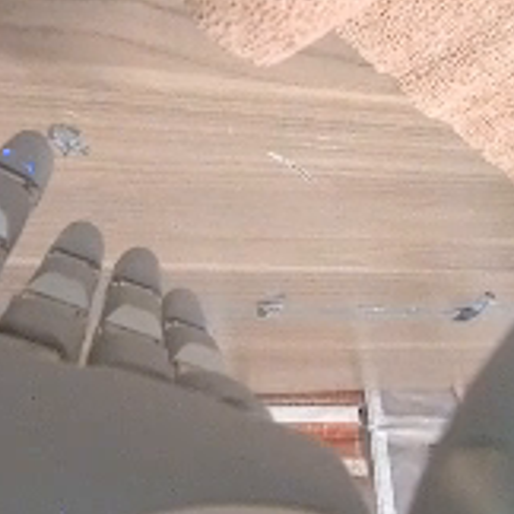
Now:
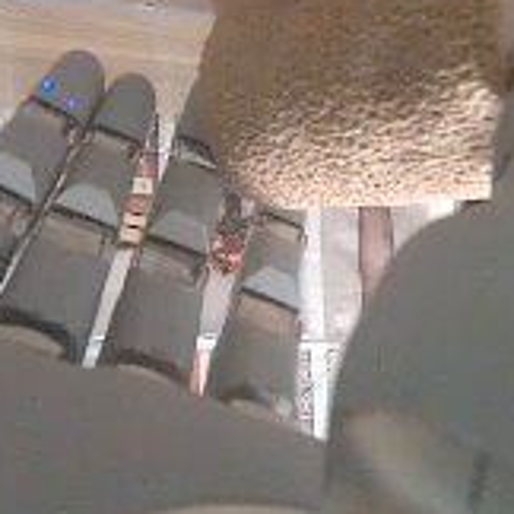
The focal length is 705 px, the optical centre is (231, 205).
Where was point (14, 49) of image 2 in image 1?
[249, 351]
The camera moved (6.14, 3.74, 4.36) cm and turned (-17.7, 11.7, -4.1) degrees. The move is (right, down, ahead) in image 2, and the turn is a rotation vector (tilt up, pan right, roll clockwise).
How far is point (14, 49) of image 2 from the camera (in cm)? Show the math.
Match in image 1: (249, 351)
Lens distortion: small, but non-square pixels can throw off triangulation
Depth by eye ≈ 55.4 cm
